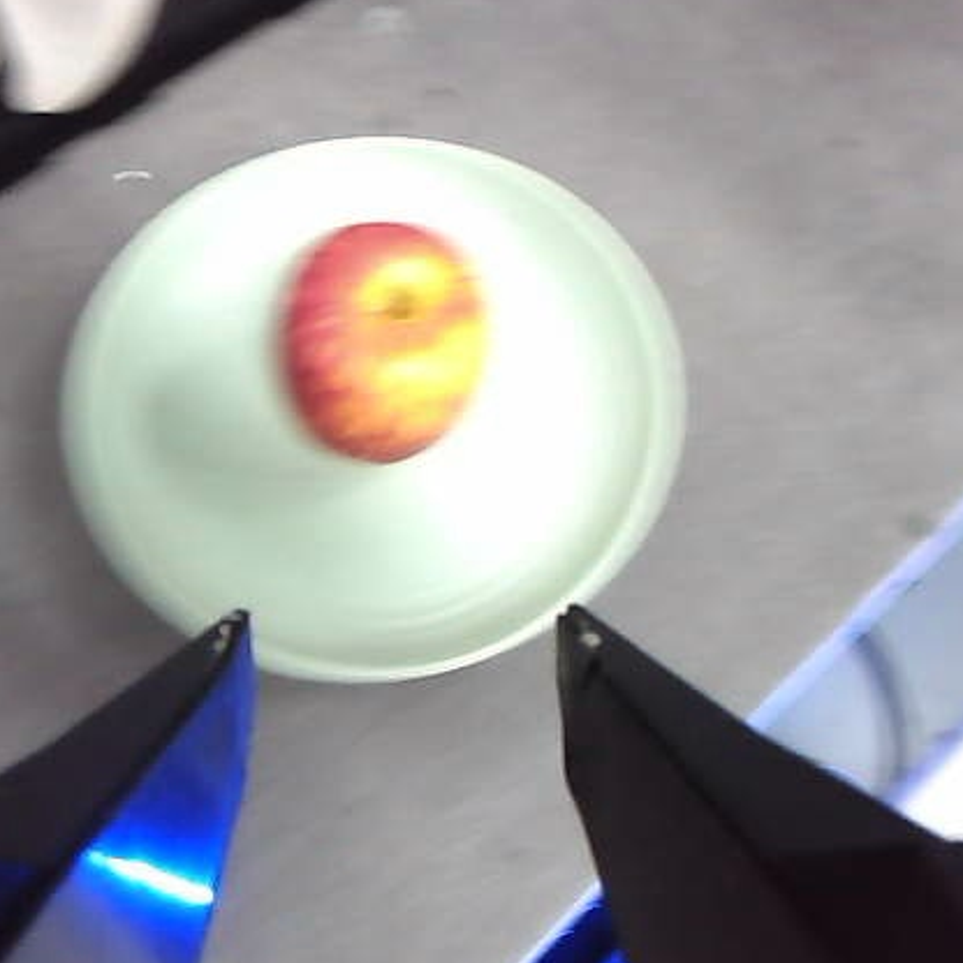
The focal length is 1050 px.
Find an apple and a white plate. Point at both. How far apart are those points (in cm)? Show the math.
Apple: at (385, 313), depth ≈ 32.2 cm
White plate: at (417, 568), depth ≈ 34.9 cm
Offset in the image plane ≈ 8.2 cm
Depth offset = 34.9 - 32.2 = 2.7 cm
Straight-line distance = √(offset in the image plane² + depth offset²) = √(8.2² + 2.7²) = 8.6 cm
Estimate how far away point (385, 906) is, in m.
0.313
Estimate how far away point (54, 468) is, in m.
0.369
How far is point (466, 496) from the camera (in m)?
0.360
